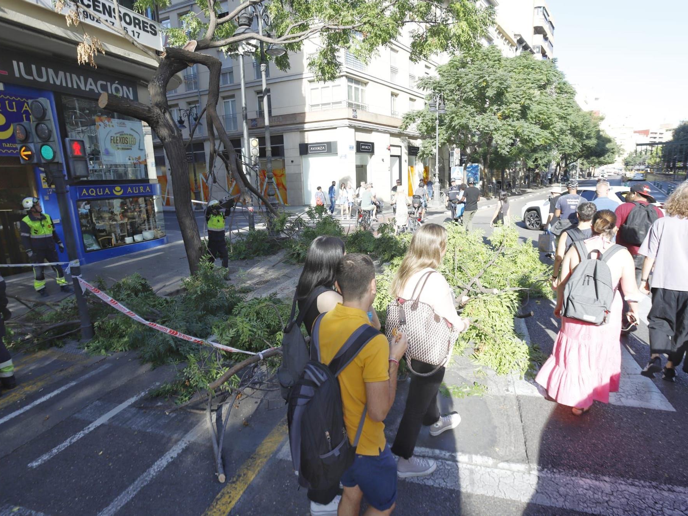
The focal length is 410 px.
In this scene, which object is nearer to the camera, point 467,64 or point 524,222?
point 524,222

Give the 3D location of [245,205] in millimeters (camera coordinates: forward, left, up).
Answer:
(8343, 1997, 1061)

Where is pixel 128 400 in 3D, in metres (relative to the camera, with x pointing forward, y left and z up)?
(4.17, 2.17, -1.44)

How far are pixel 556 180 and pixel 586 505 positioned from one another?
7717 centimetres

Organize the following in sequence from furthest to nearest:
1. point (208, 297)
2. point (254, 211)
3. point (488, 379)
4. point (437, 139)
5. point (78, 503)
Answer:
1. point (437, 139)
2. point (254, 211)
3. point (208, 297)
4. point (488, 379)
5. point (78, 503)

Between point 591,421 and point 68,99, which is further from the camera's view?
point 68,99

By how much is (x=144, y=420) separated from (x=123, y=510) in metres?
1.13

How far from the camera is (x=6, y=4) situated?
822 centimetres

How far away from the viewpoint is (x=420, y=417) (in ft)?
9.09

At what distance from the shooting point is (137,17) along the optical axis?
37.0 ft

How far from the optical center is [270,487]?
113 inches

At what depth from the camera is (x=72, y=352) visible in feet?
18.0

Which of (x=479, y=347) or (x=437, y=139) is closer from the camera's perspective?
(x=479, y=347)

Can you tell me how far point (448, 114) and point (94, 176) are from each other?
907 inches

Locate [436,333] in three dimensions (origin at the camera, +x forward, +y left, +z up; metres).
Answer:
(2.55, -0.58, -0.47)

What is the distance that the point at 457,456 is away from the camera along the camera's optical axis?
10.2 ft

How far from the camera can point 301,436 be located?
1842mm

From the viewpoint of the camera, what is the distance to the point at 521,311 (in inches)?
222

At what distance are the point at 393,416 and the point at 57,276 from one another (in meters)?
8.39

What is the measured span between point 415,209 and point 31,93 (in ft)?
41.1

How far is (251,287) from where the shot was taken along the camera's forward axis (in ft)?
25.7

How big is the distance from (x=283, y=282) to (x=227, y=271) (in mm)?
2508

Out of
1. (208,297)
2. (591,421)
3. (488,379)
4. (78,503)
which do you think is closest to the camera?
(78,503)
